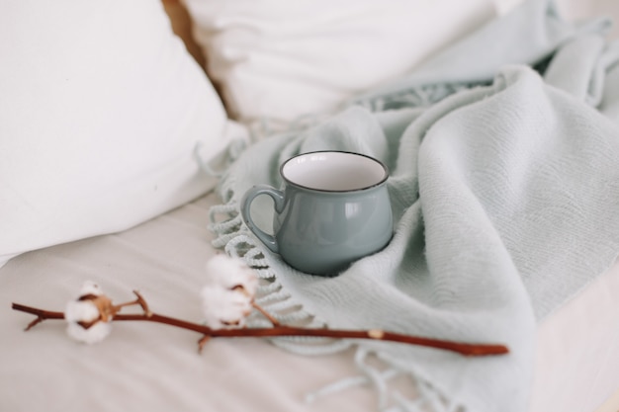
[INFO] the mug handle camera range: 70.0 centimeters
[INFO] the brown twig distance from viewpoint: 62.3 centimeters
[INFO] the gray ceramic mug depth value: 66.9 centimeters
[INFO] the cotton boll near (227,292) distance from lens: 60.3 centimeters
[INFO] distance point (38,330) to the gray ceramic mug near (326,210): 23.5 centimeters
